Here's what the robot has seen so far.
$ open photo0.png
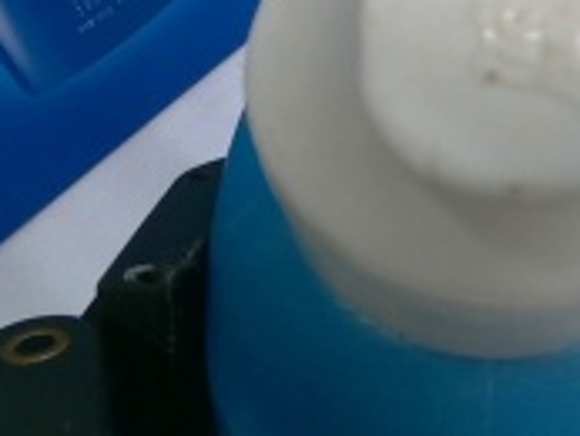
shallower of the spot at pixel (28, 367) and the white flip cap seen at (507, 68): white flip cap seen at (507, 68)
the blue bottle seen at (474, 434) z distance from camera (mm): 63
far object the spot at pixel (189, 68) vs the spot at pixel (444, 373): spot at pixel (189, 68)
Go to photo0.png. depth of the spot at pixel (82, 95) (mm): 240
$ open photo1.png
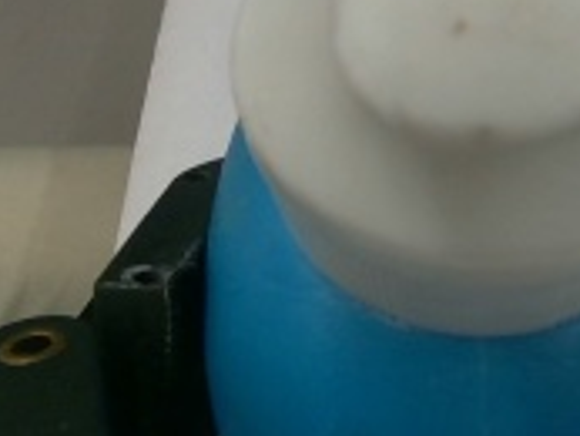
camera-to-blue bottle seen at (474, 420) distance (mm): 62
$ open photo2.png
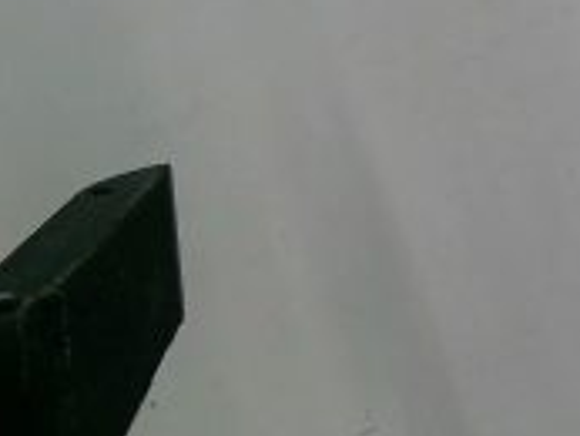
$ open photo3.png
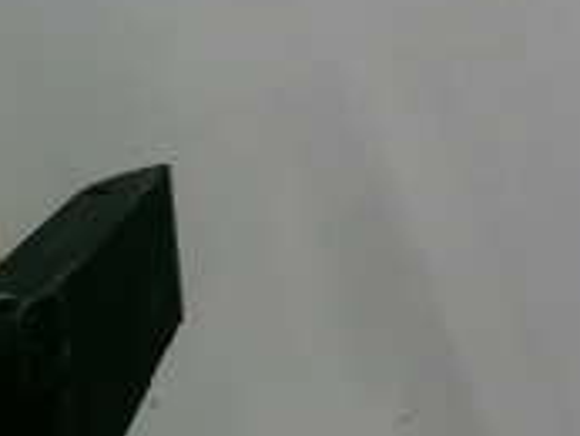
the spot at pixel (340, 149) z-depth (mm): 237
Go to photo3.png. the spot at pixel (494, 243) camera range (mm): 229
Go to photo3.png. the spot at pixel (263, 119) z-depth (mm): 241
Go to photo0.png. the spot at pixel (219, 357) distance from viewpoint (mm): 79
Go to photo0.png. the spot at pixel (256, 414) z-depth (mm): 74
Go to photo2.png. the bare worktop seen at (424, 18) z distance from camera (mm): 234
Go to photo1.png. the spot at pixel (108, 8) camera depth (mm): 1202
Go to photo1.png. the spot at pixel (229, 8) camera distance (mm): 308
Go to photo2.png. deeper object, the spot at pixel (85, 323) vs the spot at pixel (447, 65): spot at pixel (447, 65)
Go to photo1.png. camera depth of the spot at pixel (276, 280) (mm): 71
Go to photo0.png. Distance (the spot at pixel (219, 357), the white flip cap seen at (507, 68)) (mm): 45
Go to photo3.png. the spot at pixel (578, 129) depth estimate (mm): 229
